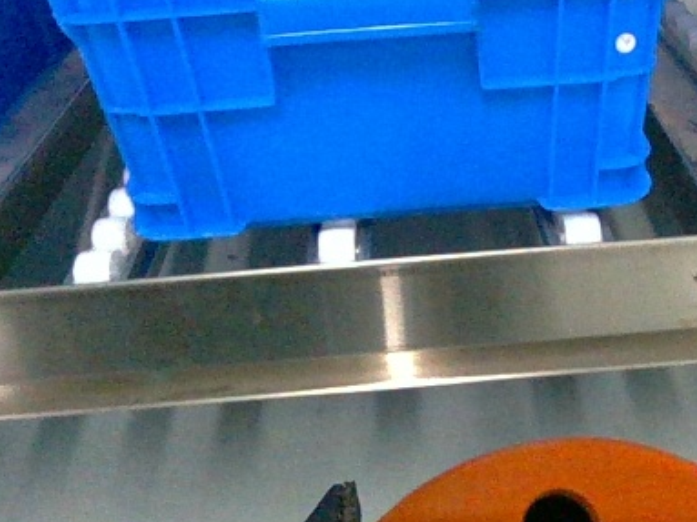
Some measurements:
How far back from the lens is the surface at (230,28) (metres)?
0.377 metres.
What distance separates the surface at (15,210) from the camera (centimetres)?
50.7 centimetres.
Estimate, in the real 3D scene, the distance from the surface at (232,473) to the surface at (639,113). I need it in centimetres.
52.5 centimetres.
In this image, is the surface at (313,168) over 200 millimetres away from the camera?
Yes.
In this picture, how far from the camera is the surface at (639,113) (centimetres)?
39.6 centimetres.
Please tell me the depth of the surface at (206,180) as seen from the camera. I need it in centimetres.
43.2 centimetres.
